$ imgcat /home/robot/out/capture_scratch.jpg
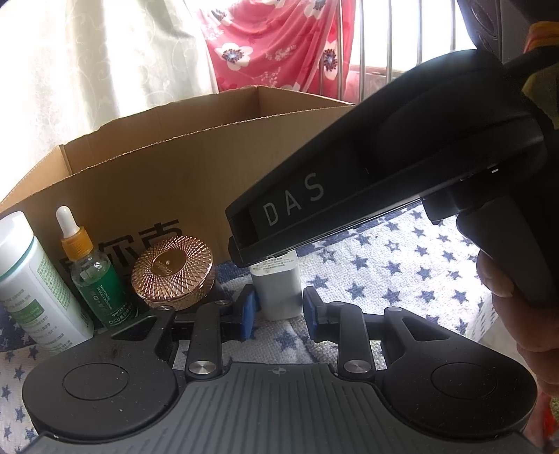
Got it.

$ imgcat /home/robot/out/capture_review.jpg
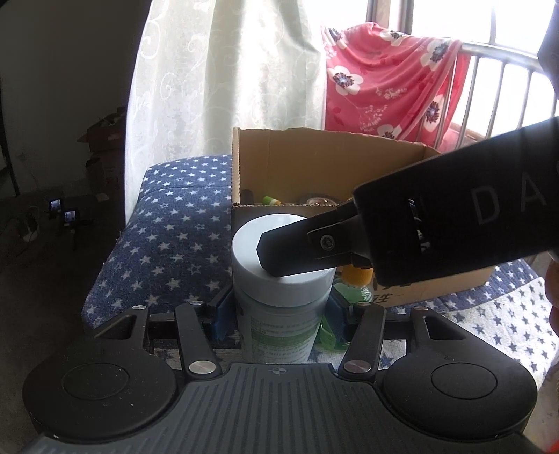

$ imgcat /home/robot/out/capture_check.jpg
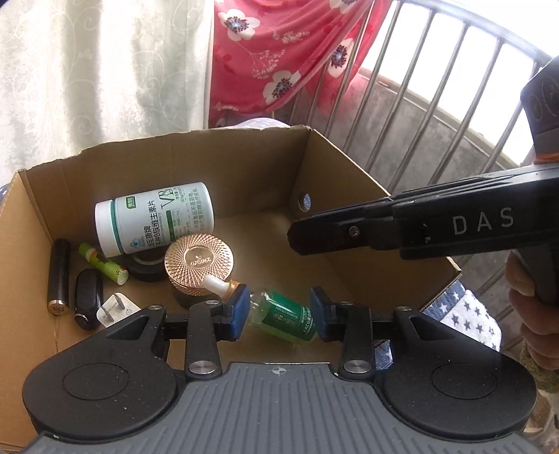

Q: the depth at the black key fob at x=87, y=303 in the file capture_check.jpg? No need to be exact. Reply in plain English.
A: 165 millimeters, roughly.
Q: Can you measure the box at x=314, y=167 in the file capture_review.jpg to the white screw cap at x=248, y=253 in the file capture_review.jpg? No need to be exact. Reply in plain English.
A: About 295 millimeters, straight-line.
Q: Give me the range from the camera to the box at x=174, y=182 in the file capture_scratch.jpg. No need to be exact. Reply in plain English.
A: 127 millimeters.
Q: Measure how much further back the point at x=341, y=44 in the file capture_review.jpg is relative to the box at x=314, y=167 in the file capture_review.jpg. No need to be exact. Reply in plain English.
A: Something like 818 millimeters.
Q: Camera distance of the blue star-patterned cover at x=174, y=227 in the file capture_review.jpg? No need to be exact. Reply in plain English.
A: 315 millimeters.
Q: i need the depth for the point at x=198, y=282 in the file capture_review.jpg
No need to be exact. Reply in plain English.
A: Around 247 millimeters.
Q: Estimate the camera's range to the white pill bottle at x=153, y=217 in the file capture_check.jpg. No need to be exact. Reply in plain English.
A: Approximately 198 millimeters.
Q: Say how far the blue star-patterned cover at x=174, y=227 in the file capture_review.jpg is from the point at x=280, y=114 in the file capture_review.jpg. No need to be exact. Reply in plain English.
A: My estimate is 832 millimeters.
